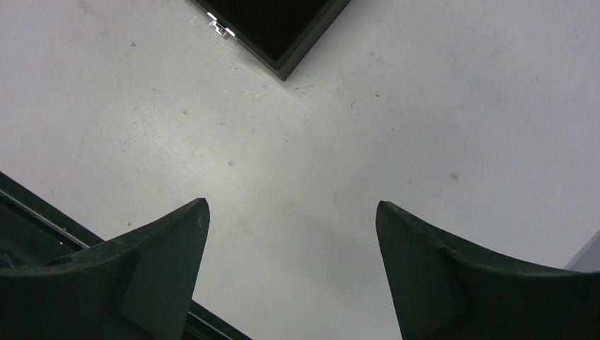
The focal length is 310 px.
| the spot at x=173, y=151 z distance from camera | 36.3 centimeters |
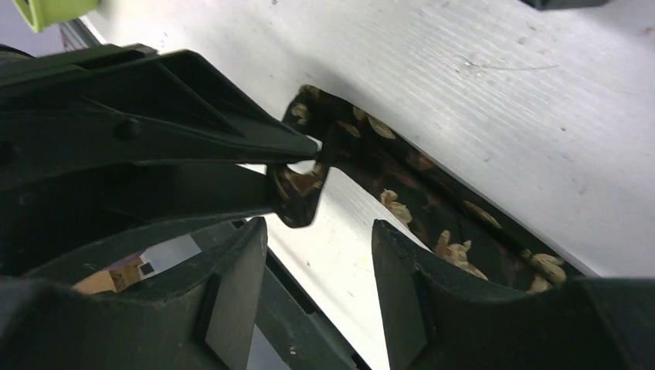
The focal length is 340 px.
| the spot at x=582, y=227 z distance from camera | 13.9 centimeters |
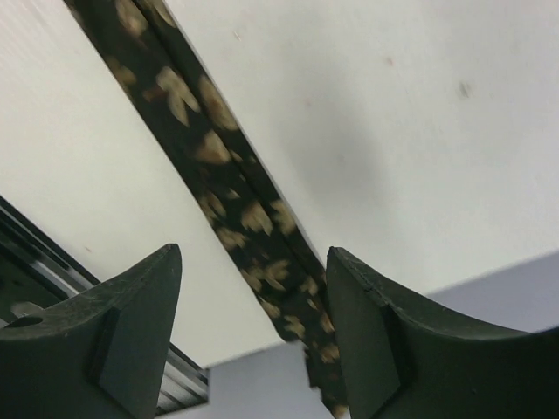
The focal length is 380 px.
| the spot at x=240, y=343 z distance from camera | 38.7 centimeters |
